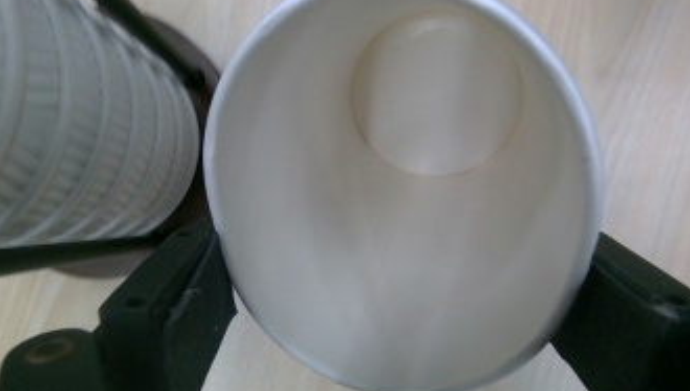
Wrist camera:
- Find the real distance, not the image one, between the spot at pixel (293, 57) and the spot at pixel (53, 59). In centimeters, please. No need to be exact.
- roughly 5 cm
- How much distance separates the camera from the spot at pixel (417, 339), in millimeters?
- roughly 89 mm
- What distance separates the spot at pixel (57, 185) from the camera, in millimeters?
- roughly 102 mm
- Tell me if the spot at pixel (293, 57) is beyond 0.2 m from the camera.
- no
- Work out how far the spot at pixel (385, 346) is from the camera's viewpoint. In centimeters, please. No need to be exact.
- roughly 9 cm
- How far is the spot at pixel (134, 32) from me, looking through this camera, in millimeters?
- roughly 127 mm
